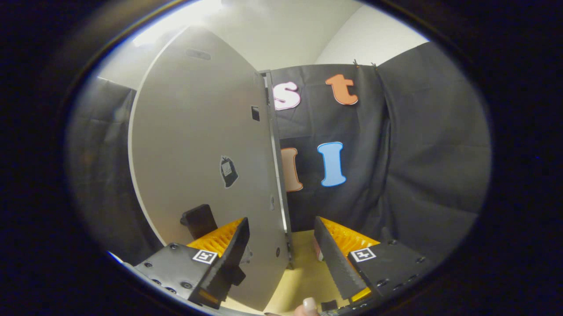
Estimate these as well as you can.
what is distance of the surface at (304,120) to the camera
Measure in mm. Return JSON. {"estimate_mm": 855}
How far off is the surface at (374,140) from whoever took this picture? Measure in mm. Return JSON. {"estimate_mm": 788}
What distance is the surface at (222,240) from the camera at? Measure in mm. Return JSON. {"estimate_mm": 98}
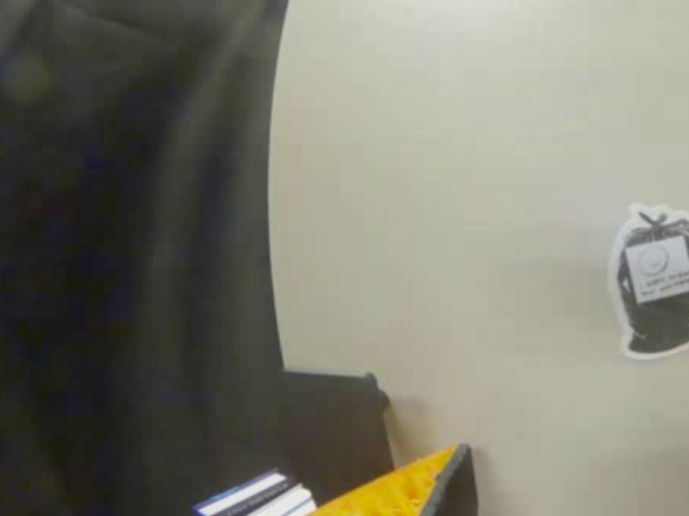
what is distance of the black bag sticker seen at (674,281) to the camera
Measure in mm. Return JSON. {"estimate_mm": 125}
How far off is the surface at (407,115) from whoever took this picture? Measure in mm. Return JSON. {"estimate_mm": 170}
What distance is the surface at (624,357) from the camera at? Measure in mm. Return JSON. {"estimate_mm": 133}
